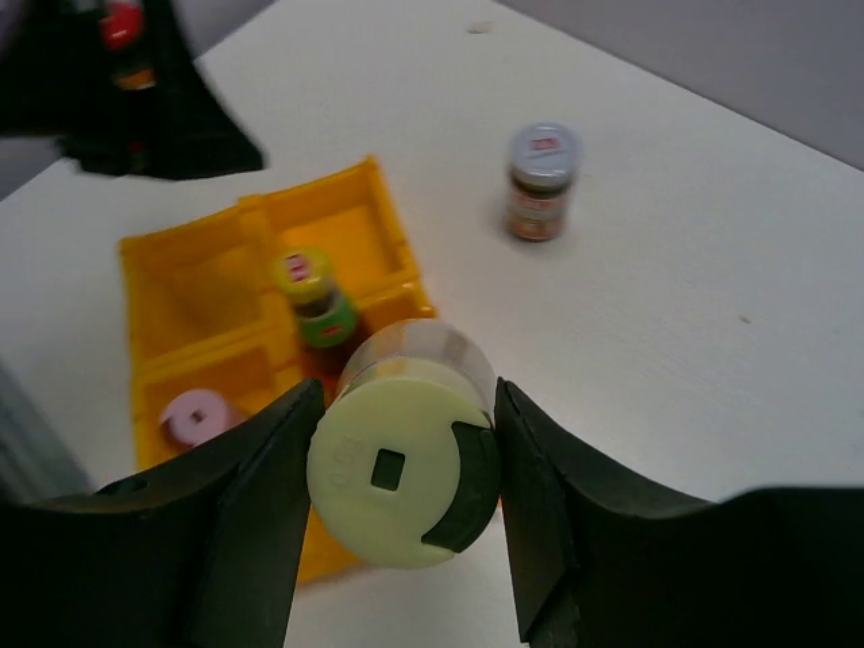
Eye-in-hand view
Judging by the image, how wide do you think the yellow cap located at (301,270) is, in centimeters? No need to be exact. 3 cm
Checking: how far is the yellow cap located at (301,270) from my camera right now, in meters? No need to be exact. 0.30 m
